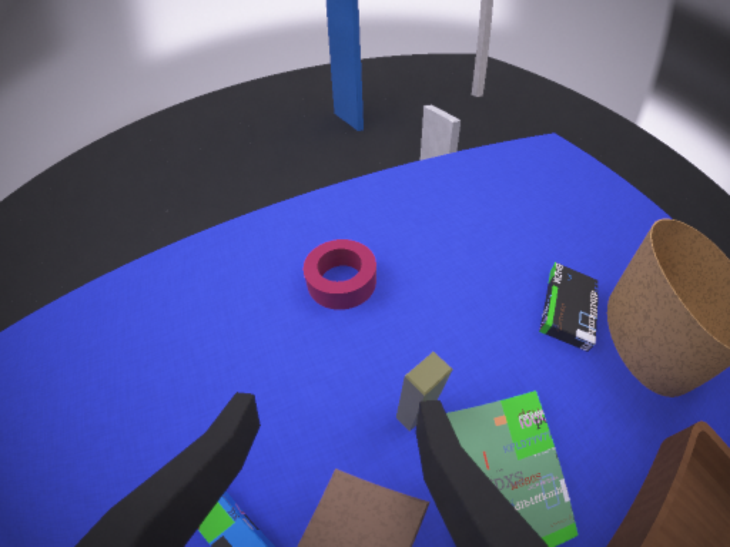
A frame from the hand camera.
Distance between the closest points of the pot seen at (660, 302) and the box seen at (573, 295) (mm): 15 mm
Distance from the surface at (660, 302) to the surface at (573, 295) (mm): 73 mm
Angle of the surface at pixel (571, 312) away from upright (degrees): 90°
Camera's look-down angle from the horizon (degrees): 49°
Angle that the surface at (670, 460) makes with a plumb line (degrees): 0°
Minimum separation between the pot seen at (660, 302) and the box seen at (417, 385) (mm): 153 mm
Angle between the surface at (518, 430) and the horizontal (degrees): 0°
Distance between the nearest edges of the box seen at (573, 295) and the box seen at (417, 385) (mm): 100 mm
